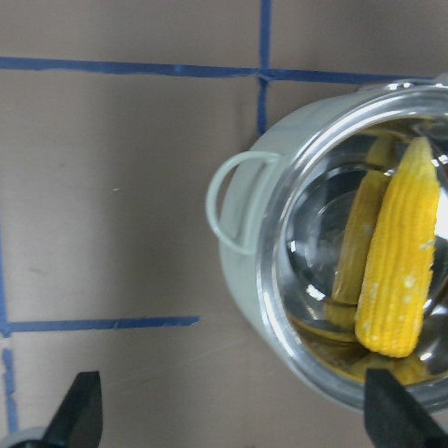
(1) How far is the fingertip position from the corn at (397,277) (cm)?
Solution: Around 24.4cm, I'd say.
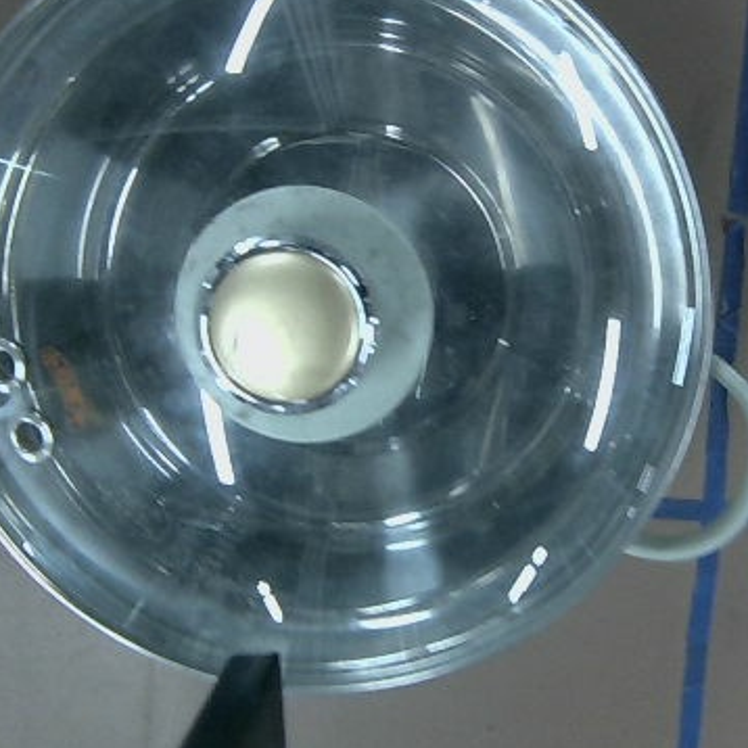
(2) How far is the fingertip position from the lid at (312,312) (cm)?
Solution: Around 11.2cm, I'd say.
